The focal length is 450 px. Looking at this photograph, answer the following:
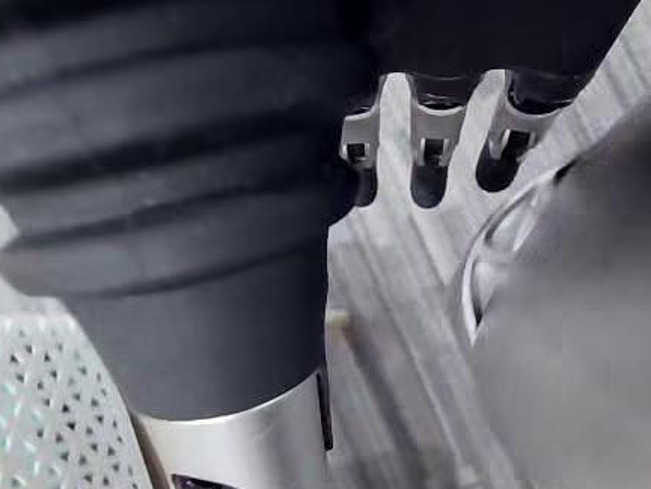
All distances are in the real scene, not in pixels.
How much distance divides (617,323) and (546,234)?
37 millimetres

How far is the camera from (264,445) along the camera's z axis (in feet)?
0.194

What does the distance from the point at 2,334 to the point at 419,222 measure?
1.607 ft

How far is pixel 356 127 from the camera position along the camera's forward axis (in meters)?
0.153

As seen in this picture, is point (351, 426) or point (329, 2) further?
point (351, 426)

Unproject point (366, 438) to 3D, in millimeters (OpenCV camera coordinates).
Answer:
(59, 278, 625)

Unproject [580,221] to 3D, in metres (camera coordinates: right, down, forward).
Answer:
(0.052, -0.005, 0.091)

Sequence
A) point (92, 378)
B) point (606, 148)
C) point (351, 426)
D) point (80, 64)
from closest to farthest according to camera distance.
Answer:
point (80, 64) → point (606, 148) → point (92, 378) → point (351, 426)

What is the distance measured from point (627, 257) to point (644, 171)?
15 mm

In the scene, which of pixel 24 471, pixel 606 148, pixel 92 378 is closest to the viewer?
pixel 606 148

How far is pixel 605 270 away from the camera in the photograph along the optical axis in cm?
7.9

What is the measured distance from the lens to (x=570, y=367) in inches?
3.25

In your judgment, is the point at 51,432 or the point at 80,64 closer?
the point at 80,64

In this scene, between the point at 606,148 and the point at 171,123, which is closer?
the point at 171,123

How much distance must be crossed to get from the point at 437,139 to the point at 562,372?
0.335ft

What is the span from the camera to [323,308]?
0.227 feet

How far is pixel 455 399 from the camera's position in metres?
0.578

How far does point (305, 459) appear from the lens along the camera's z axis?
2.52 inches

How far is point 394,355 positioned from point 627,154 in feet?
1.833

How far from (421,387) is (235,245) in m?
0.596

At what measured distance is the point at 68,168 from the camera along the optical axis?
0.158 ft

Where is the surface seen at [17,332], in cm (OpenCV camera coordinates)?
(-13.8, 4.0, 21.2)

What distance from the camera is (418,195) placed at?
0.197 meters
